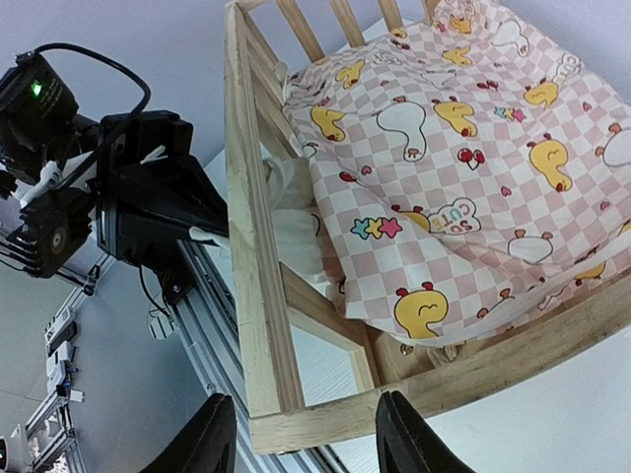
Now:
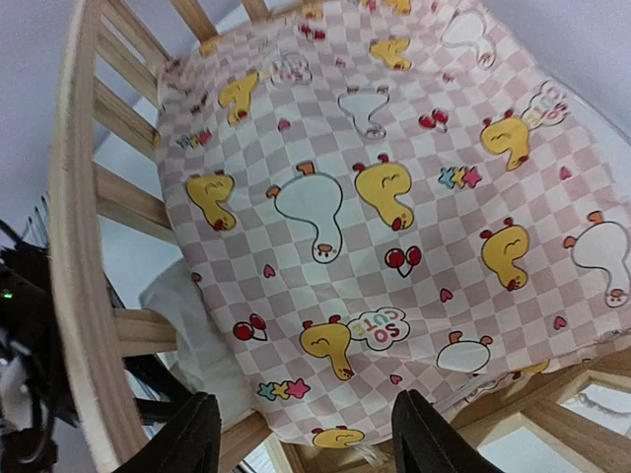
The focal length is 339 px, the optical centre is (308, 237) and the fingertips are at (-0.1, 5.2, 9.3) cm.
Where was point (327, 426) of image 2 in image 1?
[413, 285]
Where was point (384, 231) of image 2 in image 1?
[456, 137]
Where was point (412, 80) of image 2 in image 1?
[472, 67]
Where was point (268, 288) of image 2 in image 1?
[364, 181]
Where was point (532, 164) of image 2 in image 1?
[560, 100]
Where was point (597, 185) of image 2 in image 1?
[612, 108]
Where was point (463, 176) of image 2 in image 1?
[512, 113]
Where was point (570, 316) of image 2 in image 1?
[612, 199]
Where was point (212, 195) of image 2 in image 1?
[330, 116]
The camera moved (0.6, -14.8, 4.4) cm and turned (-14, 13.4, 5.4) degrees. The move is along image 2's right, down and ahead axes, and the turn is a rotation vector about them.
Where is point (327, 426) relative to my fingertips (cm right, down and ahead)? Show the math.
Same point in image 1: (413, 285)
Lens distortion: too large to triangulate
Depth by eye ≈ 21.5 cm
Right of the camera ≈ 1.4 cm
Down from the camera ≈ 13.4 cm
Offset = (right, down, depth) - fingertips = (1.4, 13.4, 21.5) - (-0.1, 5.2, 9.3) = (1.5, 8.2, 12.2) cm
Between the fingers? no
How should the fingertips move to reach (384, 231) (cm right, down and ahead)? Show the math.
Same point in image 1: (456, 137)
Lens distortion: significant, but it mostly cancels in the depth
Without the rotation = (456, 137) rotated by (14, -13.4, -5.4) degrees = (365, 38)
Disparity in y = 38 - 231 = -193 px
Pixels from centre = 38 - 237 = -199 px
Depth = (focal length × move down - pixels from centre × move ahead) / disparity = (339 × (-14.8) - (-199) × 4.4) / (-193) = (-5017.2 - (-875.6)) / (-193) = -4141.6 / (-193) = 21.5 cm
Right of the camera = (x - centre x) × depth / focal length = (384 - 308) × 21.5 / 339 = 4.8 cm
Down from the camera = (y - centre y) × depth / focal length = (231 - 237) × 21.5 / 339 = -0.4 cm
Offset = (right, down, depth) - fingertips = (4.8, -0.4, 21.5) - (-0.1, 5.2, 9.3) = (4.9, -5.6, 12.2) cm
Between the fingers? no
